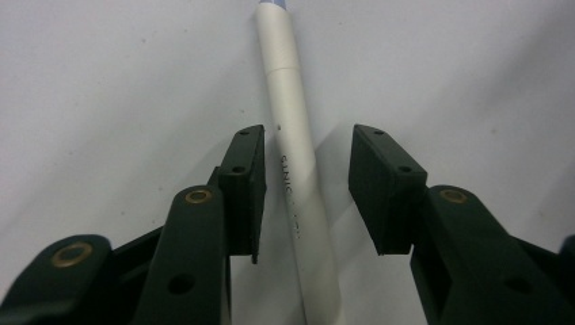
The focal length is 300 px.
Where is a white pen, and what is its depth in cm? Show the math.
Position in the image: (292, 168)
Opposite edges: (283, 166), (315, 160)
Span in pixels = sqrt((315 - 283)**2 + (166 - 160)**2) = 33 px
True span ~ 1.1 cm
Distance = focal length * true span / span in pixels = 300 * 1.1 / 33 = 10.0 cm
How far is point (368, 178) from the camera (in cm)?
8.6
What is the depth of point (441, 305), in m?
0.063
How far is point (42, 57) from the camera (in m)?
0.116
